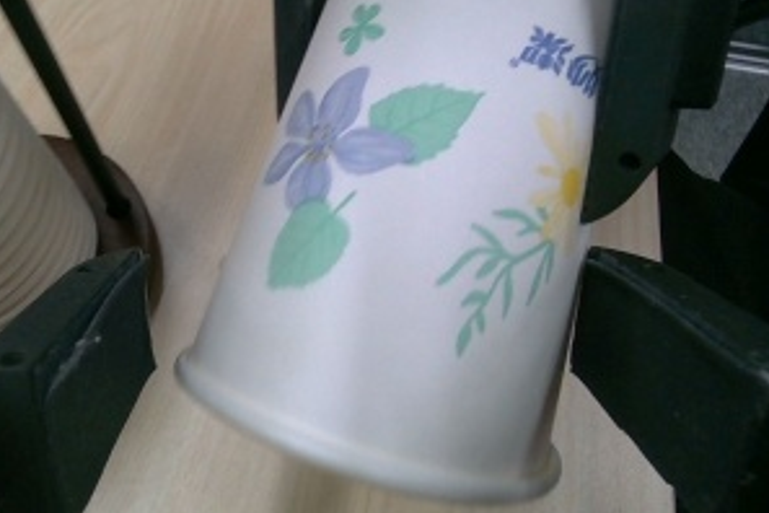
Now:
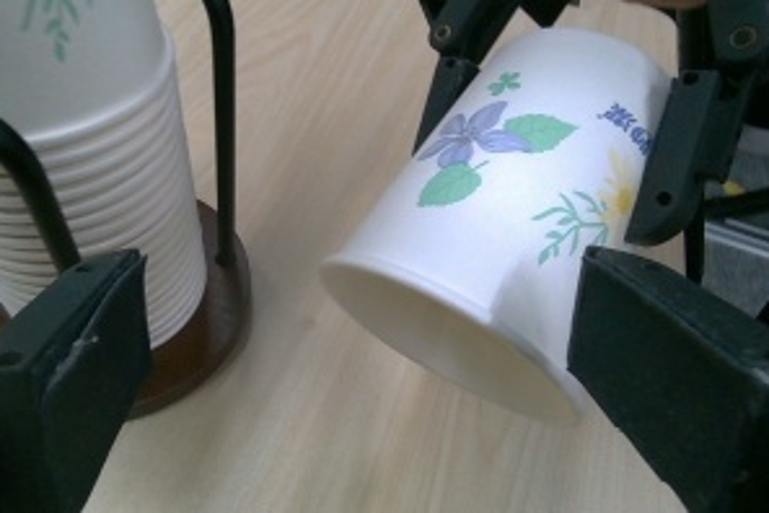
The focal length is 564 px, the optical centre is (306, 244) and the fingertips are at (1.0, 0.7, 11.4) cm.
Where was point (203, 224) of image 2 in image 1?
[67, 166]
